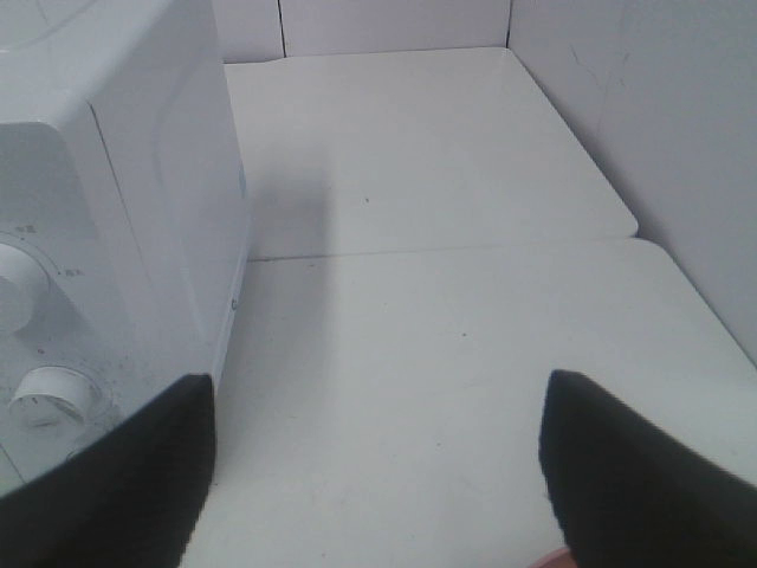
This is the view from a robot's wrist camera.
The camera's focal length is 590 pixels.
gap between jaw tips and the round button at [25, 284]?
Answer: approx. 19.3 centimeters
